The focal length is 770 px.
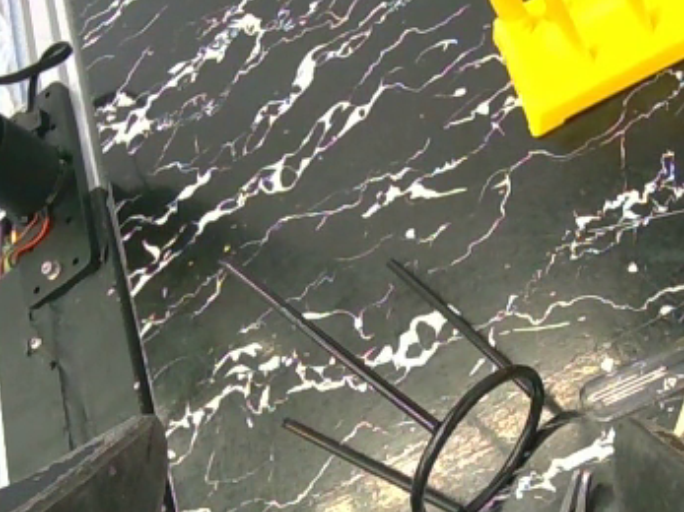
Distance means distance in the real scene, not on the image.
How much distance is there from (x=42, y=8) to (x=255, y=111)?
1.055ft

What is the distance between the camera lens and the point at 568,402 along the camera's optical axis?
351mm

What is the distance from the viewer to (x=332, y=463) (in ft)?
1.328

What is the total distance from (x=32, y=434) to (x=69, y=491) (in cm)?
46.9

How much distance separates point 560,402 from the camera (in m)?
0.353

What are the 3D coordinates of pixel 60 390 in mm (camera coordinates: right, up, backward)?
(-192, -93, -534)

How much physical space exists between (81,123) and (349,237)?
11.45 inches

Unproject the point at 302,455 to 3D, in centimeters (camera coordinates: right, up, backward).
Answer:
(-2.1, -11.0, -41.6)

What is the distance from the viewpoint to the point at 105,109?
0.638 meters

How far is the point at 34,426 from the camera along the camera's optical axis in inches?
20.99

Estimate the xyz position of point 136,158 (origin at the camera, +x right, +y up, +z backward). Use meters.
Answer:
(-0.151, 0.071, -0.593)

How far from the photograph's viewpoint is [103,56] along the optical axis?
668 millimetres

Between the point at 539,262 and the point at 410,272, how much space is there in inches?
2.87

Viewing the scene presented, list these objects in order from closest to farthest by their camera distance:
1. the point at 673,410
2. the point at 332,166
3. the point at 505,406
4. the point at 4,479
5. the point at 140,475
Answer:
the point at 140,475, the point at 673,410, the point at 505,406, the point at 332,166, the point at 4,479

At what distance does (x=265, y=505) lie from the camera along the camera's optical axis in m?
0.416

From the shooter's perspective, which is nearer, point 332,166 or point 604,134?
point 604,134

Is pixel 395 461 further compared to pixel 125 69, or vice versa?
pixel 125 69

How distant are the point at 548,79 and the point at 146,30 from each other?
0.367 metres

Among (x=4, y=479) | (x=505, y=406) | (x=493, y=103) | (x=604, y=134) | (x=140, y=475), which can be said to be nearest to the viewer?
(x=140, y=475)

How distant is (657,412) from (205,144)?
1.176 ft

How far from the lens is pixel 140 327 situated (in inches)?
20.53

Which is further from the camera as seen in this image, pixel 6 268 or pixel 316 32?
pixel 6 268

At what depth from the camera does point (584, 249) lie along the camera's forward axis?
37.8cm
